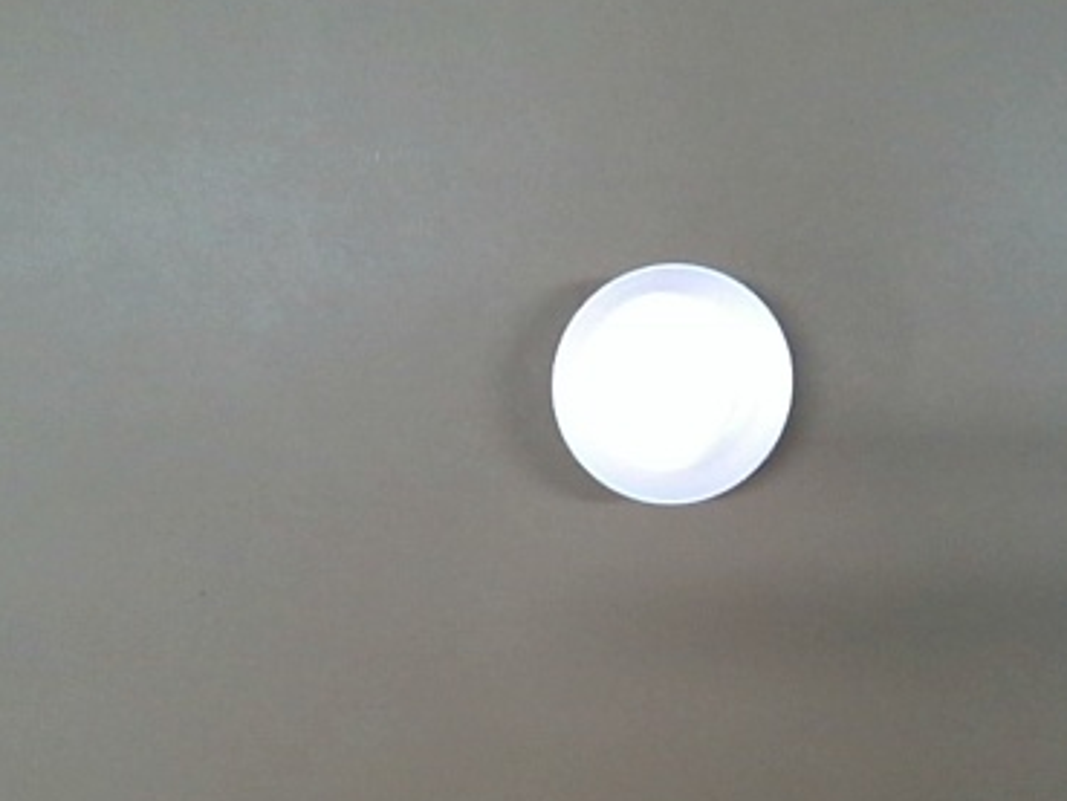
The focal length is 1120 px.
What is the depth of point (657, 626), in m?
0.624
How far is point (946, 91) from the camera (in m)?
0.573
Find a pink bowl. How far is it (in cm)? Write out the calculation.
Location: (669, 380)
Edge pixels: (550, 384), (793, 384)
Apparent span = 793 - 550 = 243 px
Real span ≈ 12.5 cm
Distance = focal length * real span / apparent span = 1120 * 12.5 / 243 = 57.6 cm
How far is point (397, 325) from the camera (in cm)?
59.9
